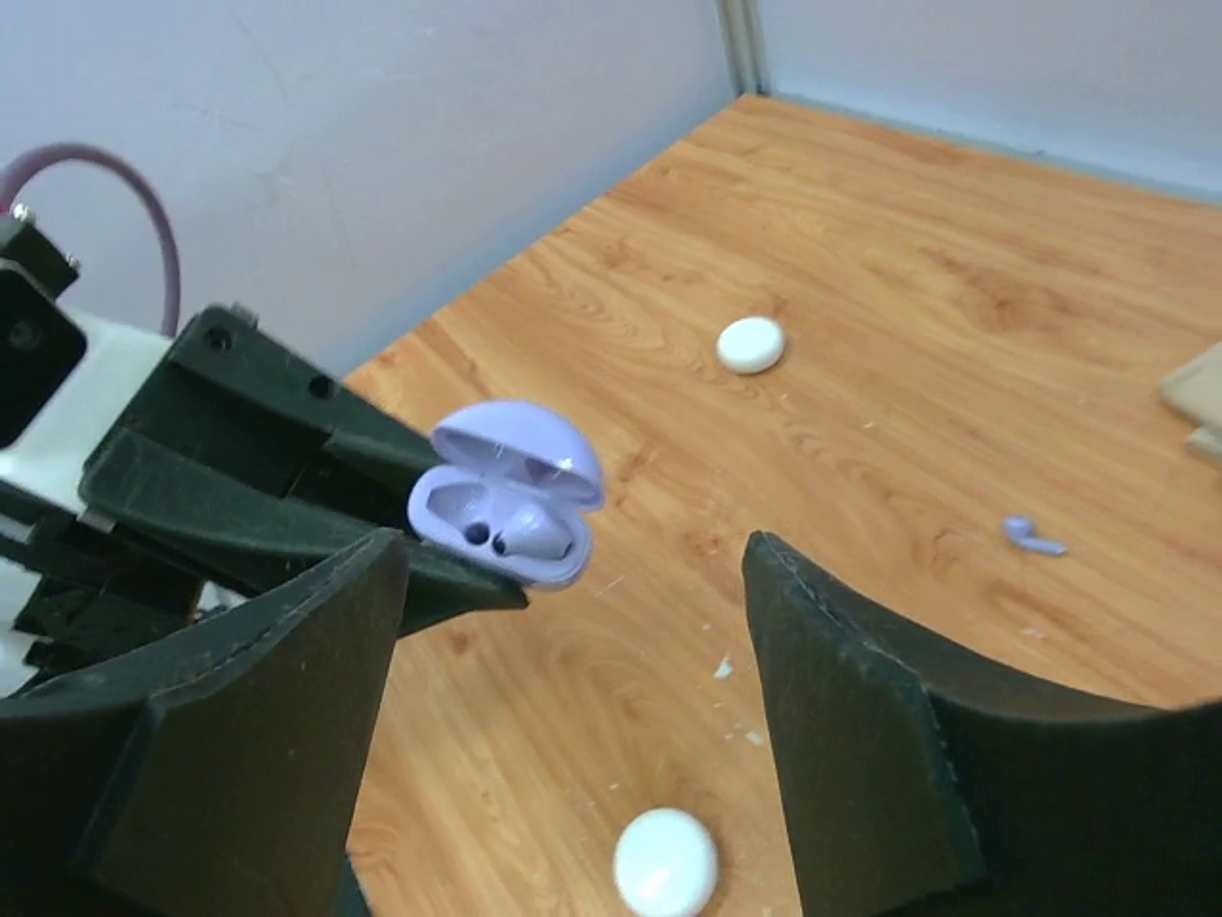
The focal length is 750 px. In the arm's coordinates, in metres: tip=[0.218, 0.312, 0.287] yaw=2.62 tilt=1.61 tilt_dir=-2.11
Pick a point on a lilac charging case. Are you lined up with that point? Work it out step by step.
Lilac charging case: at (524, 472)
Going straight down, the gripper lands at: (769, 880)
Gap right in the image: about -0.019 m
Gap up in the image: about 0.037 m
Image right, in the arm's axes = (cos(yaw), sin(yaw)) = (cos(2.62), sin(2.62)) = (-0.867, 0.498)
Image up, in the arm's axes = (-sin(yaw), cos(yaw)) = (-0.498, -0.867)
Move = gap right * image right + gap up * image up = -0.019 * (-0.867, 0.498) + 0.037 * (-0.498, -0.867) = (-0.002, -0.042) m
Target = tip + move = (0.218, 0.312) + (-0.002, -0.042) = (0.216, 0.270) m
Distance to move = sqrt((-0.002)^2 + (-0.042)^2) = 0.042 m
Lined up (within 0.02 m)? 0.042 >= 0.02, so no
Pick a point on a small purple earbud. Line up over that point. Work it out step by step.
Small purple earbud: at (1020, 530)
Going straight down, the gripper lands at: (769, 880)
Gap right in the image: about 0.163 m
Gap up in the image: about 0.158 m
Image right, in the arm's axes = (cos(yaw), sin(yaw)) = (cos(2.62), sin(2.62)) = (-0.867, 0.498)
Image up, in the arm's axes = (-sin(yaw), cos(yaw)) = (-0.498, -0.867)
Move = gap right * image right + gap up * image up = 0.163 * (-0.867, 0.498) + 0.158 * (-0.498, -0.867) = (-0.220, -0.056) m
Target = tip + move = (0.218, 0.312) + (-0.220, -0.056) = (-0.002, 0.256) m
Distance to move = sqrt((-0.220)^2 + (-0.056)^2) = 0.227 m
Lined up already (within 0.02 m)? 0.227 >= 0.02, so no
